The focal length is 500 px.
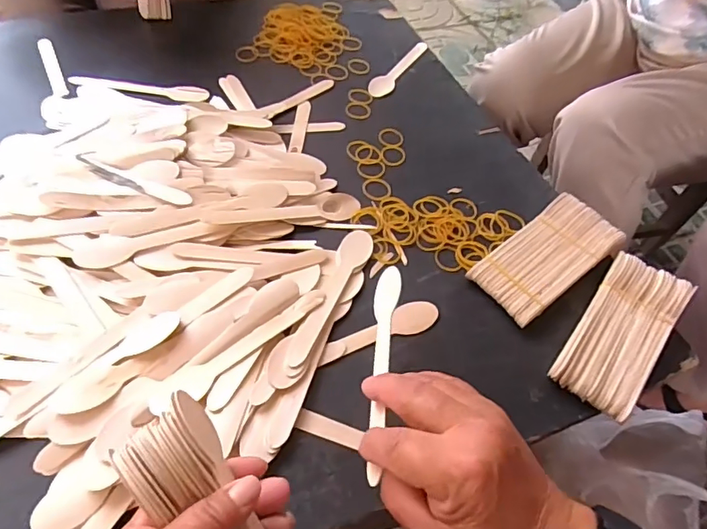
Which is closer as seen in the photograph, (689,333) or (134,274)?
(134,274)

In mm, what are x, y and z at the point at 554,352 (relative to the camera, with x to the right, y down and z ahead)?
(167, 74, 418)

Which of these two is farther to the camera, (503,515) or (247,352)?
(247,352)

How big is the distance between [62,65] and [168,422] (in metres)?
0.507

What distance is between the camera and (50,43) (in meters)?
0.605

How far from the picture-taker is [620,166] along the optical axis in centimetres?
58.5

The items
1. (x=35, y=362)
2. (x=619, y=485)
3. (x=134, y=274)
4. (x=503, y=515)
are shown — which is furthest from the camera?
(x=619, y=485)

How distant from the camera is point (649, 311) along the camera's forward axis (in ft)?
1.424

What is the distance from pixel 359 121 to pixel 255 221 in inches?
7.80

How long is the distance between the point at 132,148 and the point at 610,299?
45.8cm

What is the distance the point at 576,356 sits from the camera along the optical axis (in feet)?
1.339

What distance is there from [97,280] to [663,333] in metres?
0.468

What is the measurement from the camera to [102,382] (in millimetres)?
348

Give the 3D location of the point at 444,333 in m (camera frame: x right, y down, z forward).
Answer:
(0.077, 0.059, 0.425)

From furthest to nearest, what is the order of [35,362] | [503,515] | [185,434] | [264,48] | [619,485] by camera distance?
[264,48]
[619,485]
[35,362]
[185,434]
[503,515]

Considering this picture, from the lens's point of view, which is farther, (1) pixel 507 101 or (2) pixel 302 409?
(1) pixel 507 101

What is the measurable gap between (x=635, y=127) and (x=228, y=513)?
570mm

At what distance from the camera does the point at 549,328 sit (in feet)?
1.425

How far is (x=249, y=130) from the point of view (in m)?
0.521

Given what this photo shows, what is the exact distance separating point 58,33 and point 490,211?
0.571m

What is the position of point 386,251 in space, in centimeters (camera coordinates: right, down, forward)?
(3.1, -1.2, 46.9)

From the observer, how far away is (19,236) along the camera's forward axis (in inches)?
15.96

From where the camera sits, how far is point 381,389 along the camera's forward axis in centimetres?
28.9
